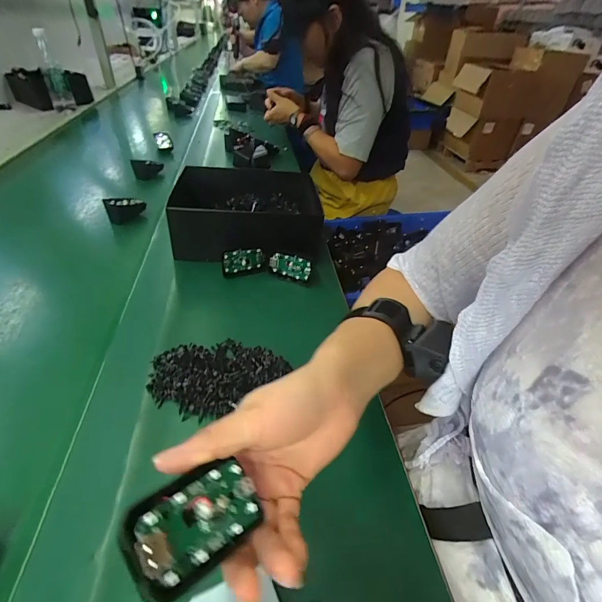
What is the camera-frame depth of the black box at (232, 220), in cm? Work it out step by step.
Edge pixels: (166, 214), (323, 214)
True size across the line of sight ≈ 27.2 cm
Size in the image = 323 - 166 = 157 px
Focal length ≈ 350 px
Distance from the camera = focal length · true size / size in the image = 350 · 27.2 / 157 = 60.6 cm
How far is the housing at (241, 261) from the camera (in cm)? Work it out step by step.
Edge pixels: (221, 265), (266, 258)
True size across the line of sight ≈ 6.9 cm
Size in the image = √((266 - 221)² + (265 - 258)²) = 46 px
Distance from the camera = focal length · true size / size in the image = 350 · 6.9 / 46 = 52.5 cm
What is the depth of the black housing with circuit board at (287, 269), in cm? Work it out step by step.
Edge pixels: (268, 261), (311, 272)
True size across the line of sight ≈ 6.7 cm
Size in the image = √((311 - 268)² + (272 - 261)²) = 44 px
Distance from the camera = focal length · true size / size in the image = 350 · 6.7 / 44 = 53.3 cm
